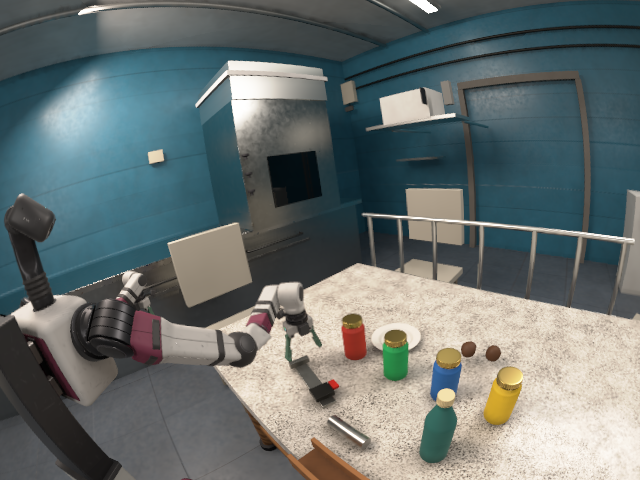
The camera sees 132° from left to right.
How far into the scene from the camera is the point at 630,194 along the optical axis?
1.494 metres

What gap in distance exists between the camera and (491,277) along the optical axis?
8.796 ft

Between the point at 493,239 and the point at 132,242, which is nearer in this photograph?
the point at 132,242

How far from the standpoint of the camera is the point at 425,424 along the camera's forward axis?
1.433 feet

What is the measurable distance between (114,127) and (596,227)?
19.427 ft

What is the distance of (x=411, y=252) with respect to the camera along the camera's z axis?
3.867 metres

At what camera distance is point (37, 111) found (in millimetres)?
1684

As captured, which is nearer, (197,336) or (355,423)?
(197,336)

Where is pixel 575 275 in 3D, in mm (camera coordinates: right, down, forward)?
(1238, 172, 931)

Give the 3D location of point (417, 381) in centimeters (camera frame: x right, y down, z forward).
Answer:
(28.9, 41.9, 71.4)

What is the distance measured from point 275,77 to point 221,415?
9.554 ft

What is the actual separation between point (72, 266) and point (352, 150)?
4732 mm

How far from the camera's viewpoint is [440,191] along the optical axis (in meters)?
1.929

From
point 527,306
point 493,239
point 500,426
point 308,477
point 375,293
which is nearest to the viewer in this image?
point 308,477

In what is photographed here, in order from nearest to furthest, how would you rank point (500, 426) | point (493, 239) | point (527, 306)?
point (500, 426) → point (527, 306) → point (493, 239)

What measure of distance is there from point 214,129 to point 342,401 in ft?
9.125

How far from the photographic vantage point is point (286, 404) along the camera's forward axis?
707 millimetres

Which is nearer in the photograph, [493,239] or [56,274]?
[56,274]

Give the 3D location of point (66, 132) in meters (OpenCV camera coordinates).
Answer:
(-2.833, -1.201, 2.005)

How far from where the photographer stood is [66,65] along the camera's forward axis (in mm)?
1779

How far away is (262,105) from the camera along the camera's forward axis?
239.5cm

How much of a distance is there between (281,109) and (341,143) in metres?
2.334

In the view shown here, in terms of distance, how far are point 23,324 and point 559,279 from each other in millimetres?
3780
